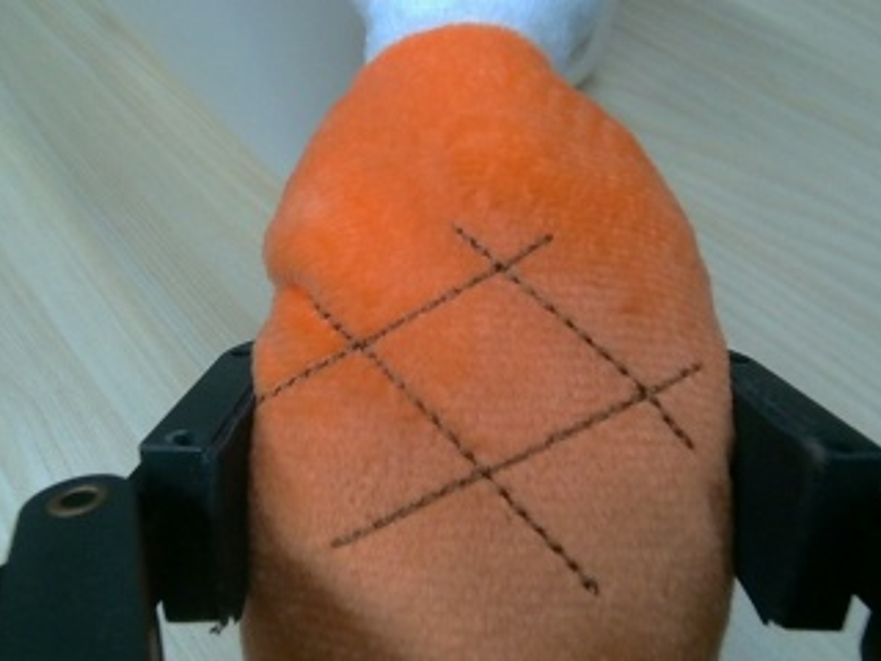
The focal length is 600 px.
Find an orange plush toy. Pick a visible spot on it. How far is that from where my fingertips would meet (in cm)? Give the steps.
Where the fingertips would meet: pixel (467, 365), depth ≈ 11.2 cm
Orange plush toy: pixel (491, 450), depth ≈ 6.7 cm
Ahead = object depth - fingertip depth = 6.7 - 11.2 = -4.5 cm
Right of the fingertips ≈ -0.1 cm
Down from the fingertips ≈ 0.7 cm
Distance = √(ahead² + right² + down²) = √((-4.5)² + (-0.1)² + 0.7²) = 4.6 cm
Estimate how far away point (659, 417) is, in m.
0.07
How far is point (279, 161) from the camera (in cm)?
26.7
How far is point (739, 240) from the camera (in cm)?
23.9
